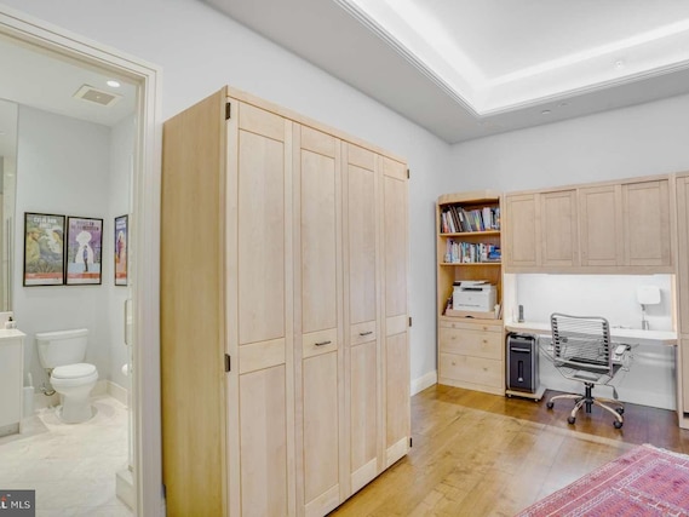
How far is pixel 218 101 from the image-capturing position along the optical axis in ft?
5.44

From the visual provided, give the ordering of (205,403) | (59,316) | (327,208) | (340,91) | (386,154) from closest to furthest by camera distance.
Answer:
(205,403), (327,208), (386,154), (340,91), (59,316)

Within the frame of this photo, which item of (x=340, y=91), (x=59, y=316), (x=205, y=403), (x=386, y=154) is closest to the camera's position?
(x=205, y=403)

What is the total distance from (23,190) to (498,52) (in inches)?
182

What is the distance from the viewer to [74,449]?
2.86 m

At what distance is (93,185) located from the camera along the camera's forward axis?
4.09 m

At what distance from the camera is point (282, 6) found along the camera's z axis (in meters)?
2.26

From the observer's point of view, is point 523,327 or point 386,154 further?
point 523,327

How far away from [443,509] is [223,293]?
1.74 m

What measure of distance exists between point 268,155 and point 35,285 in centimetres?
332

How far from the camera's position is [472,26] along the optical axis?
9.81 feet

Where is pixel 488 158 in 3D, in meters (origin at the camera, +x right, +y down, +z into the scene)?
(1.74, -1.22, 4.64)

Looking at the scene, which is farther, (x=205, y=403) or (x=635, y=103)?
(x=635, y=103)

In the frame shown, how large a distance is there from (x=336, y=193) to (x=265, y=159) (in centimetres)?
52

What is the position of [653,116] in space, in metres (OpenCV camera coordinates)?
(2.93, -1.34, 3.66)

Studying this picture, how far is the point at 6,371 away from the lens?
121 inches

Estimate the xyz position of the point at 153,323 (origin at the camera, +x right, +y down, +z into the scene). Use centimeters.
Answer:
(-99, 34, 196)

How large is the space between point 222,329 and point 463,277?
144 inches

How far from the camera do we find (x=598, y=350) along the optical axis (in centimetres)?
334

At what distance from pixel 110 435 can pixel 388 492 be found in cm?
236

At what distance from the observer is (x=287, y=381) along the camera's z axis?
6.10ft

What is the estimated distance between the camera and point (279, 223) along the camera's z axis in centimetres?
184

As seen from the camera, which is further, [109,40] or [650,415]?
[650,415]
